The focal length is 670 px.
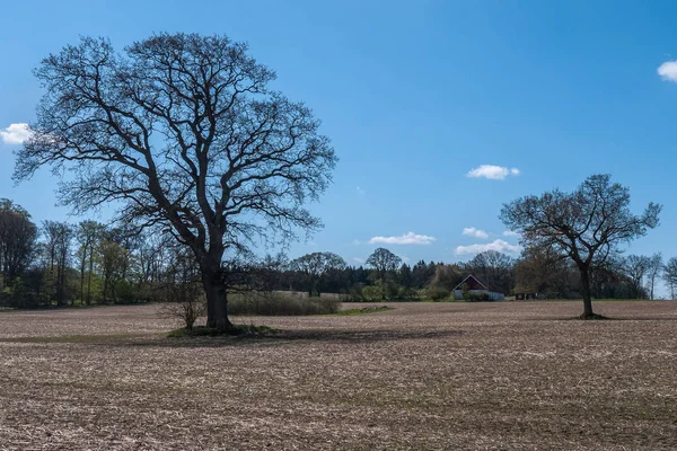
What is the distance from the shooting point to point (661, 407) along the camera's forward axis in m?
11.7

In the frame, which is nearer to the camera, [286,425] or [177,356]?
[286,425]

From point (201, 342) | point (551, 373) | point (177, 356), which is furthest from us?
point (201, 342)

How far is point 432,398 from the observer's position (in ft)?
41.6

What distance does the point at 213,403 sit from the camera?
40.5ft

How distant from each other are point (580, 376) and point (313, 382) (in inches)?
238

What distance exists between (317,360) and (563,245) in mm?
29356

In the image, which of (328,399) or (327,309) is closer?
(328,399)

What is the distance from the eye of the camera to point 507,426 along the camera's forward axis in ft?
33.9

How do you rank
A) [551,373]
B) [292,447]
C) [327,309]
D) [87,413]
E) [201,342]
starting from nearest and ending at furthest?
[292,447] < [87,413] < [551,373] < [201,342] < [327,309]

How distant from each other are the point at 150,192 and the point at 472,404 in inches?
919

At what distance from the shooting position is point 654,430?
33.0ft

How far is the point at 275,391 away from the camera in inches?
540

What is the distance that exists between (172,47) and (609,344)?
22.4 m

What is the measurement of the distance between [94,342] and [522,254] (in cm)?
2893

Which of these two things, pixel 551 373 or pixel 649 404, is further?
pixel 551 373

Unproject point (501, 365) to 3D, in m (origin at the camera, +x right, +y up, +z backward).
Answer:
(4.16, -3.59, -17.14)

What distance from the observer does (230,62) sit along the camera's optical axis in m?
32.1

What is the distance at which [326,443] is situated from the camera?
357 inches

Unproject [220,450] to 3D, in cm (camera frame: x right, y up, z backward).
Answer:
(-151, -288, -859)

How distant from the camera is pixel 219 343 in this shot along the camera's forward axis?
91.0 ft

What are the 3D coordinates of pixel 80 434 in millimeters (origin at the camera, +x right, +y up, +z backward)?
(-3586, -2911, -9336)

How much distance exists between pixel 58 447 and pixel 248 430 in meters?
2.64
